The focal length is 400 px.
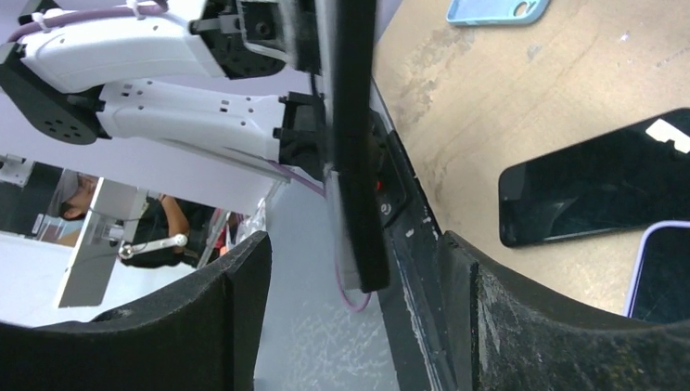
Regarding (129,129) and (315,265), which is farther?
(315,265)

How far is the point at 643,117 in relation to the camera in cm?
26.1

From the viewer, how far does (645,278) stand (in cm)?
22.3

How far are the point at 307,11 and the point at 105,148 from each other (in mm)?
959

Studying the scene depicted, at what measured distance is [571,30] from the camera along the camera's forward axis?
331 millimetres

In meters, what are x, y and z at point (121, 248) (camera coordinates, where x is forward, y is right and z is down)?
(1.247, -0.681, 0.162)

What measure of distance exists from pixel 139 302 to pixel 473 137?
37.2 cm

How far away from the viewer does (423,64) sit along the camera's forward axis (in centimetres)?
53.2

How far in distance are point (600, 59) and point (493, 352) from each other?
304 mm

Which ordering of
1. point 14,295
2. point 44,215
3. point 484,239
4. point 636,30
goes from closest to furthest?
point 636,30 → point 484,239 → point 44,215 → point 14,295

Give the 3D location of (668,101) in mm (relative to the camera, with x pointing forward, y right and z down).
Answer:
(249, 208, -60)

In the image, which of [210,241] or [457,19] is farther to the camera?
[210,241]

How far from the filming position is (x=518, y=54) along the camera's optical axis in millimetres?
379

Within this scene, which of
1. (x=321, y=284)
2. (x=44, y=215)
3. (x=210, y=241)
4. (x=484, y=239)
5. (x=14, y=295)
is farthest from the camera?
(x=14, y=295)

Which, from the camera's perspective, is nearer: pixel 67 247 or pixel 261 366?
pixel 261 366

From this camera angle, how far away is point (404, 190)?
47.4cm

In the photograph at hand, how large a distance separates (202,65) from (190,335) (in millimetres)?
321

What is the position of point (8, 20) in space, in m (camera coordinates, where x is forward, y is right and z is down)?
(0.629, -0.514, -0.267)

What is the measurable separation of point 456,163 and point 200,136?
0.286 m

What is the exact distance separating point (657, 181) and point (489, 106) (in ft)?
0.608

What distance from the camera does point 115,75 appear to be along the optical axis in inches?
14.85

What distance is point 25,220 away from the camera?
1.070m

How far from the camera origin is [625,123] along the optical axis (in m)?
0.270
